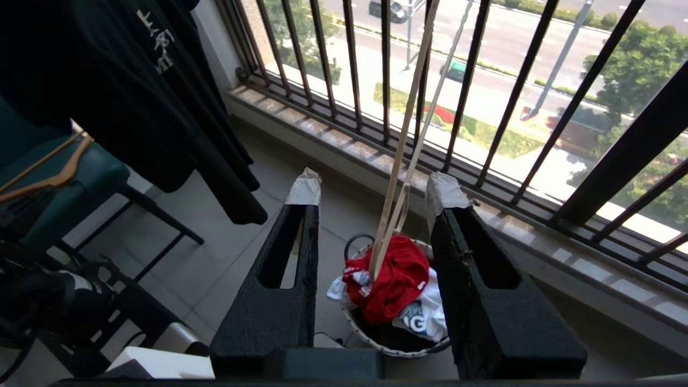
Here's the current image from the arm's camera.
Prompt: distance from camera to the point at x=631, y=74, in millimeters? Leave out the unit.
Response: 696

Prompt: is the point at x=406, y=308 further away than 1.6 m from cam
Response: no

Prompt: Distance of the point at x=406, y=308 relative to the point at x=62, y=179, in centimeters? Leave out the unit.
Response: 112.5

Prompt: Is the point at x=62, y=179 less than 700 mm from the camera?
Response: no

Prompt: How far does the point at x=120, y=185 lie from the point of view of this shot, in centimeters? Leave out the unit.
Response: 114.5

